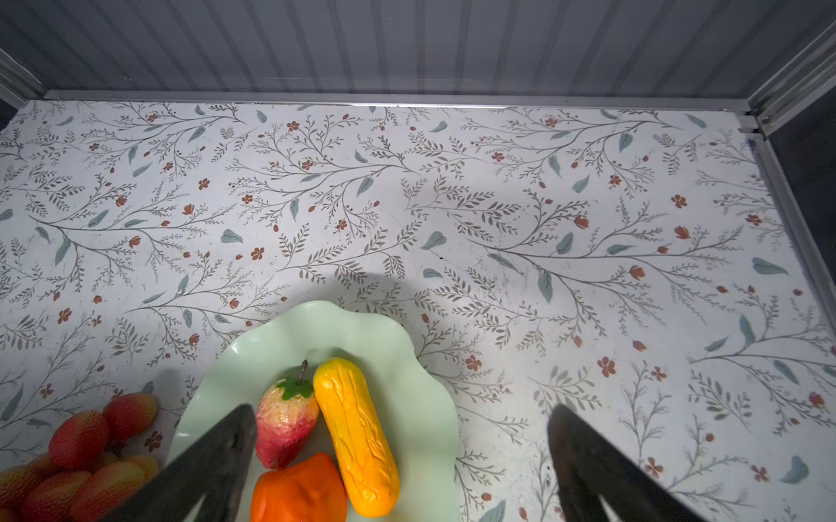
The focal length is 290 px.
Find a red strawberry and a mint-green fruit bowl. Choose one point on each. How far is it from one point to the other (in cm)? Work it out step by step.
Red strawberry: at (132, 410), depth ≈ 27.6 cm
Mint-green fruit bowl: at (318, 332), depth ≈ 27.4 cm
Gap in the image plane ≈ 18.9 cm
Depth gap = 27.6 − 27.4 = 0.2 cm
Distance = √(gap in the image plane² + depth gap²) = √(18.9² + 0.2²) = 18.9 cm
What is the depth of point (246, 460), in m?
0.085
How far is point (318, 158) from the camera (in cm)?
40.8
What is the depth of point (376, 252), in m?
0.349
